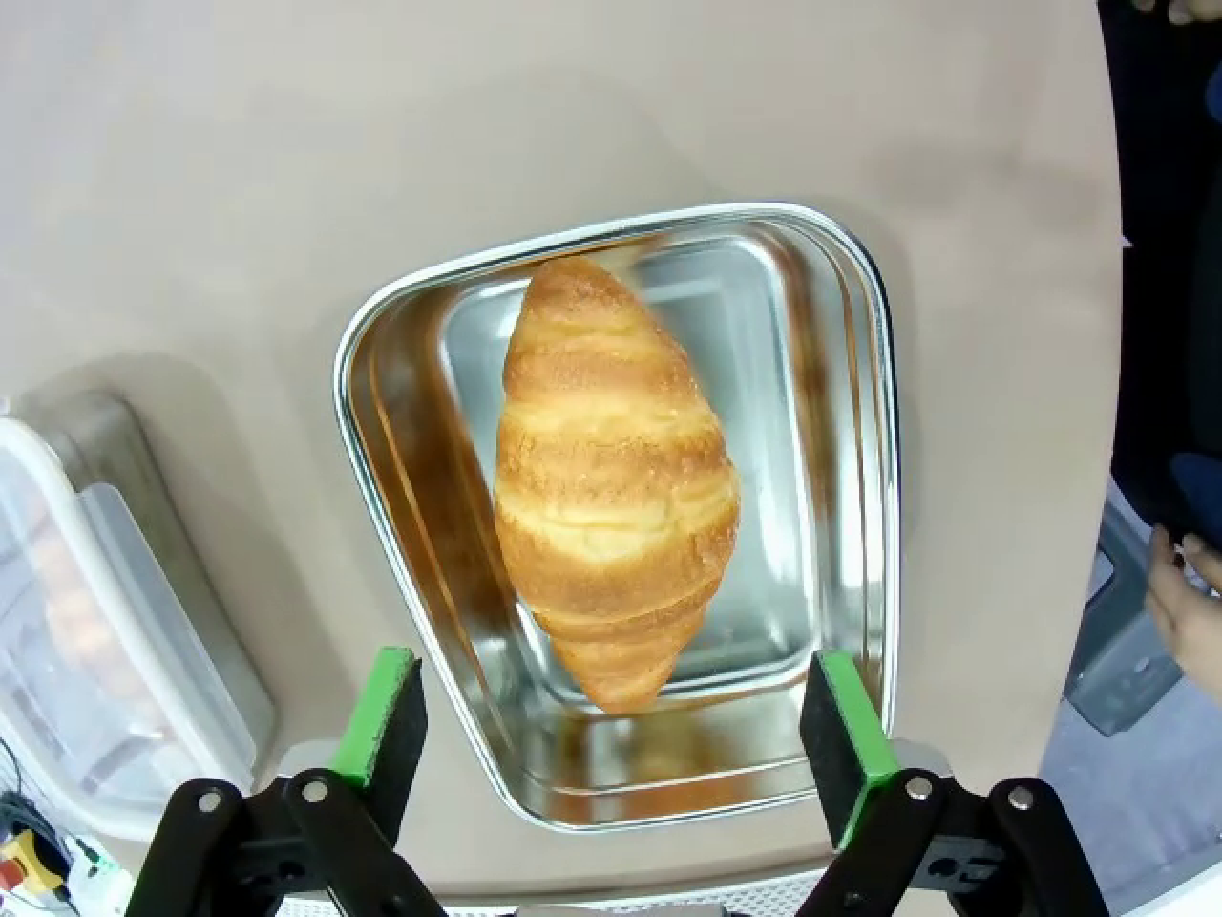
Operator: At what distance from the camera does the bread appear, in cm?
Robot: 16.8
Operator: Do you know how wide the bread is, in cm?
Robot: 6.5
